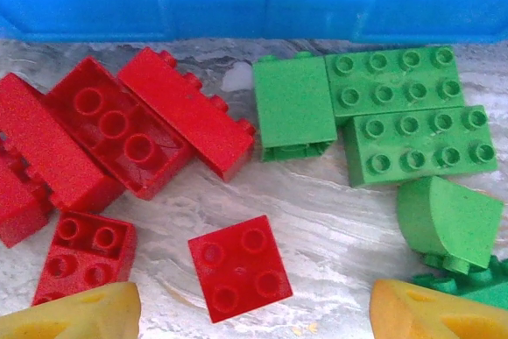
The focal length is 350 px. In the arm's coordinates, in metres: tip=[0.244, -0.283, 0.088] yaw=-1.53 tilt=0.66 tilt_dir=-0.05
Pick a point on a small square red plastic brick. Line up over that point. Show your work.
Small square red plastic brick: pixel (237, 258)
Spot straight below the gripper: (247, 287)
Error right in the image ≈ -0.004 m
Error up in the image ≈ 0.010 m
Image right, in the arm's axes = (cos(yaw), sin(yaw)) = (cos(-1.53), sin(-1.53)) = (0.041, -0.999)
Image up, in the arm's axes = (-sin(yaw), cos(yaw)) = (0.999, 0.041)
Move = error right × image right + error up × image up = -0.004 × (0.041, -0.999) + 0.010 × (0.999, 0.041) = (0.010, 0.004) m
New position = tip + move = (0.244, -0.283) + (0.010, 0.004) = (0.254, -0.279) m
Distance to move = √(0.010² + 0.004²) = 0.011 m
Lined up already (within 0.02 m)? 0.011 < 0.02, so yes
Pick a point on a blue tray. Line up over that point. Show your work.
Blue tray: pixel (29, 0)
Spot straight below the gripper: (247, 287)
Error right in the image ≈ -0.087 m
Error up in the image ≈ 0.108 m
Image right, in the arm's axes = (cos(yaw), sin(yaw)) = (cos(-1.53), sin(-1.53)) = (0.041, -0.999)
Image up, in the arm's axes = (-sin(yaw), cos(yaw)) = (0.999, 0.041)
Move = error right × image right + error up × image up = -0.087 × (0.041, -0.999) + 0.108 × (0.999, 0.041) = (0.104, 0.091) m
New position = tip + move = (0.244, -0.283) + (0.104, 0.091) = (0.348, -0.192) m
Distance to move = √(0.104² + 0.091²) = 0.138 m
Lined up already (within 0.02 m)? 0.138 ≥ 0.02, so no
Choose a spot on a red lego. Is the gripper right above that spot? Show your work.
Red lego: pixel (91, 254)
Spot straight below the gripper: (247, 287)
Error right in the image ≈ -0.066 m
Error up in the image ≈ 0.011 m
Image right, in the arm's axes = (cos(yaw), sin(yaw)) = (cos(-1.53), sin(-1.53)) = (0.041, -0.999)
Image up, in the arm's axes = (-sin(yaw), cos(yaw)) = (0.999, 0.041)
Move = error right × image right + error up × image up = -0.066 × (0.041, -0.999) + 0.011 × (0.999, 0.041) = (0.008, 0.066) m
New position = tip + move = (0.244, -0.283) + (0.008, 0.066) = (0.252, -0.217) m
Distance to move = √(0.008² + 0.066²) = 0.066 m
Lined up (within 0.02 m)? 0.066 ≥ 0.02, so no
